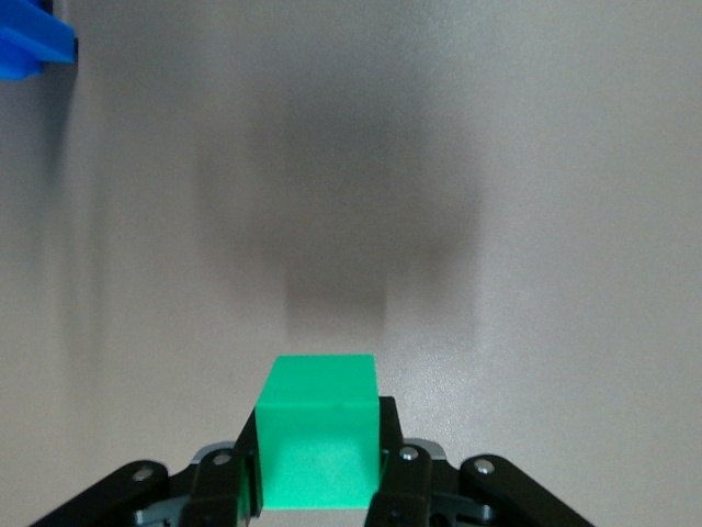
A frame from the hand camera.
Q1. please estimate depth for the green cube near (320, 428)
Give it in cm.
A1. Approximately 12.0 cm.

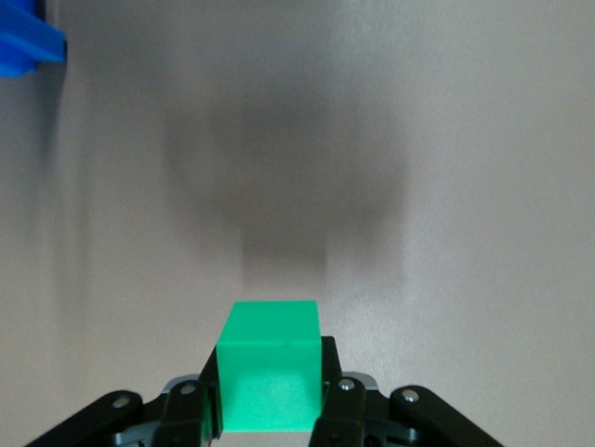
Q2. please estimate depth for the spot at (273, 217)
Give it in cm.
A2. Approximately 21.4 cm.

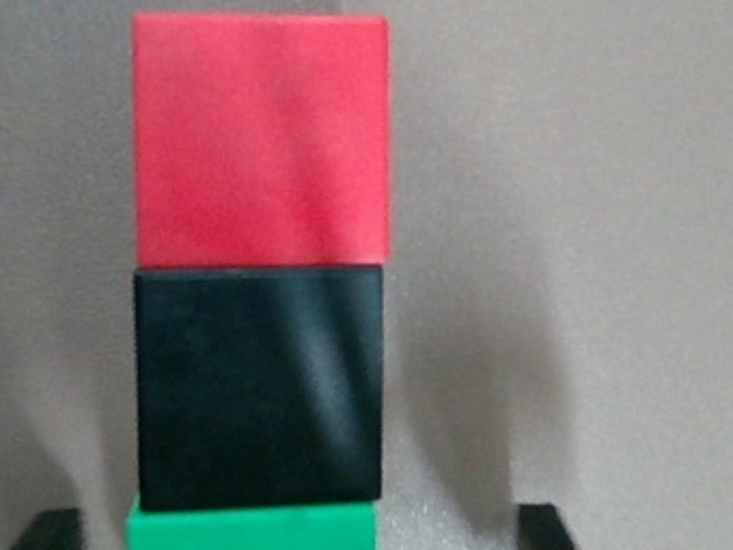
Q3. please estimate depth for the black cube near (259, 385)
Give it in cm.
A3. Approximately 11.1 cm.

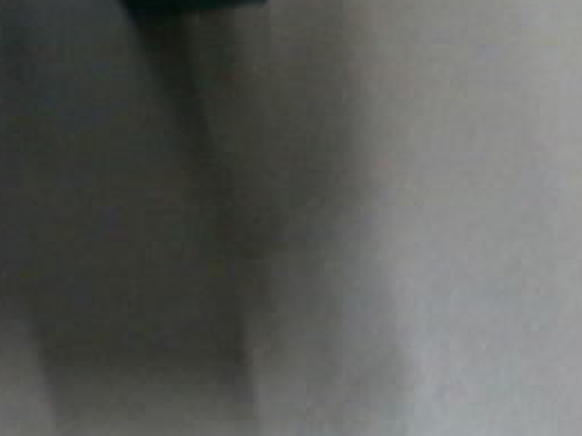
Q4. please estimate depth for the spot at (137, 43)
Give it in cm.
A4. Approximately 21.7 cm.

